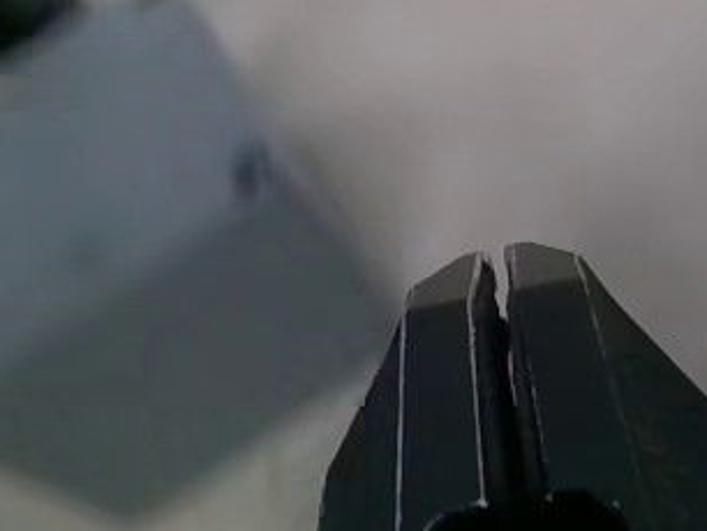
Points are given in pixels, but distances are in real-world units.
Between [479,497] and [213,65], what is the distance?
0.114 m

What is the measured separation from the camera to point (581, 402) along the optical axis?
6.8cm

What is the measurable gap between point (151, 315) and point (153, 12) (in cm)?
6.6

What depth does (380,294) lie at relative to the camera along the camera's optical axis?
6.49 inches

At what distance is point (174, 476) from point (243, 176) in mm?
61

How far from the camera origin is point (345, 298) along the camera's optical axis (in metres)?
0.160

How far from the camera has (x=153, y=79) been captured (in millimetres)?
163

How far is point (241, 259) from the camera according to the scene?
14.5cm

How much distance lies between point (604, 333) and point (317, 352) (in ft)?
0.315

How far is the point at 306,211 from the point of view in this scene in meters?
0.144

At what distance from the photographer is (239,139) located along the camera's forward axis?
0.480ft

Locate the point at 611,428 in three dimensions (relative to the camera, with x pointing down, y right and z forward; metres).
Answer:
(0.012, 0.019, 0.066)

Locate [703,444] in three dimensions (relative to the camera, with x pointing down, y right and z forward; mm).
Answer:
(13, 26, 65)

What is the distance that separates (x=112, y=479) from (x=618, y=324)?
4.44 inches

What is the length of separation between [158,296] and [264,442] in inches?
1.71

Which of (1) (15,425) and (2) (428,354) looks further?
(1) (15,425)

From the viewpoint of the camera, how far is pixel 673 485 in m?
0.062

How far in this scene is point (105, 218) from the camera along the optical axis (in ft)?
0.473

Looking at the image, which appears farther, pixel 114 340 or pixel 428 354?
pixel 114 340

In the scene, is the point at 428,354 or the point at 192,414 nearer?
the point at 428,354

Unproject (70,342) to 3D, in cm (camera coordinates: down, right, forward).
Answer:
(1.1, -4.2, 14.1)
